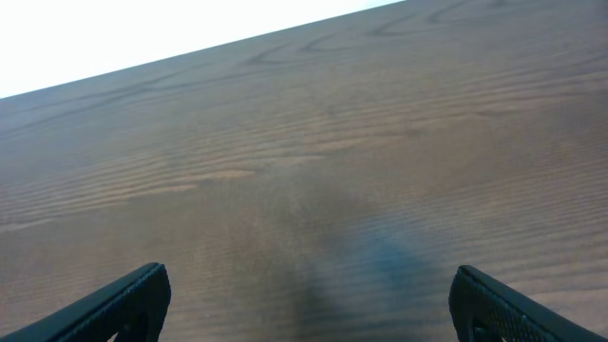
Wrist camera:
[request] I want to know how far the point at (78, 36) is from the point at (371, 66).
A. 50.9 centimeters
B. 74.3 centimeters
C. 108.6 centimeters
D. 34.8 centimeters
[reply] A
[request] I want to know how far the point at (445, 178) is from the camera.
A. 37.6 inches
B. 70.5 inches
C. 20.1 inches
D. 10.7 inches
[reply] D
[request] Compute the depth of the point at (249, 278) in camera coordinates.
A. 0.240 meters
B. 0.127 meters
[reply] A
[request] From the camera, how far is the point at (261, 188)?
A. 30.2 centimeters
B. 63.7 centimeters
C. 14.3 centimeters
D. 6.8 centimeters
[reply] A
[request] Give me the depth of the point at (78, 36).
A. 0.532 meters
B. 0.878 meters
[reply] A
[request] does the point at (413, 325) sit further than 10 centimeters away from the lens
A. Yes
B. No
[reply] A
